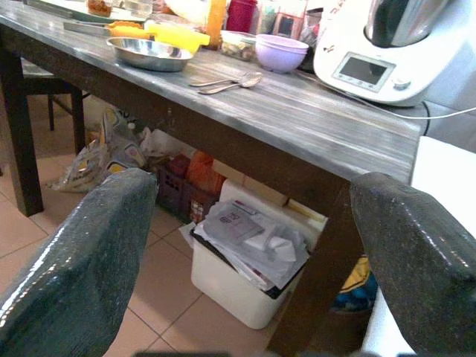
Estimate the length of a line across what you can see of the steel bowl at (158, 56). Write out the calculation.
Physical span: about 12.5 cm
Endpoints: (114, 49), (187, 61)
Apparent span = sqrt((187 - 114)^2 + (61 - 49)^2) = 74 px
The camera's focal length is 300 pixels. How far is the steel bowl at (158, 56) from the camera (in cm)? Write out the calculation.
Distance = focal length * physical span / apparent span = 300 * 12.5 / 74 = 50.7 cm
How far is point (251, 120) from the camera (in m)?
0.427
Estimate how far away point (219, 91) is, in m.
0.511
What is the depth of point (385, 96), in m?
0.669
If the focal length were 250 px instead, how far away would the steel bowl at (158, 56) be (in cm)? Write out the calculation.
Distance = focal length * physical span / apparent span = 250 * 12.5 / 74 = 42.2 cm
